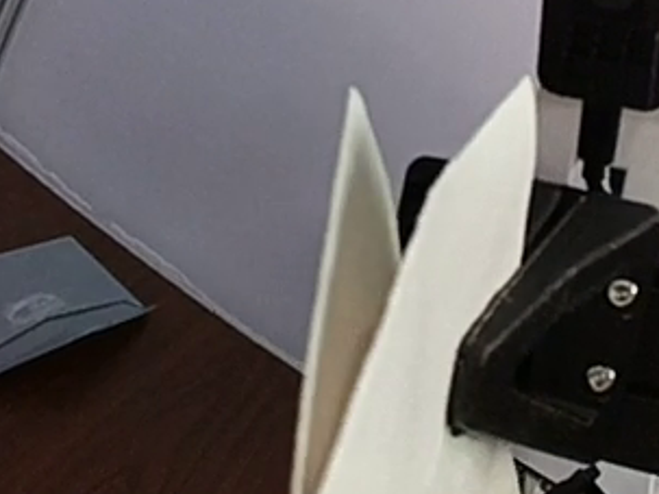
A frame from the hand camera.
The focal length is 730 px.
camera-to-point (409, 362) distance (cm): 10
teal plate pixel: Can't see any teal plate.
grey-blue envelope (x, y): (20, 305)
